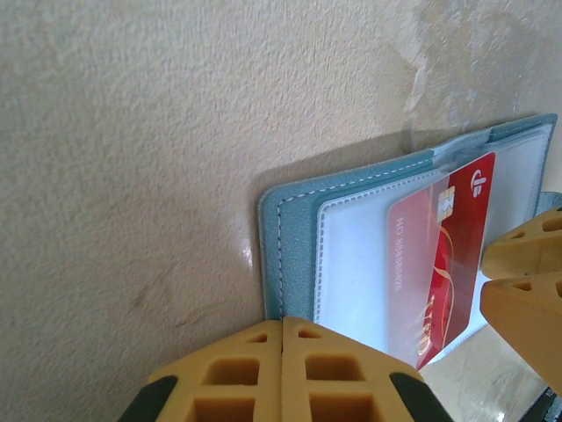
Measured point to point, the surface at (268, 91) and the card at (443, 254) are 9.3 cm apart.
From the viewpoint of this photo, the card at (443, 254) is 12.6 cm away.
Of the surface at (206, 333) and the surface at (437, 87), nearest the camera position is the surface at (206, 333).
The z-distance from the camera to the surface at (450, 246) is 12.8 cm.
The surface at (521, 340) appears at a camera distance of 11.4 cm.
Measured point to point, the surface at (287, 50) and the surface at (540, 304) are 10.7 cm apart.
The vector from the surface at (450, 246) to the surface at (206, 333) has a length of 9.5 cm.
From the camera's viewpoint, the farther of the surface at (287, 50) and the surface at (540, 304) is the surface at (540, 304).
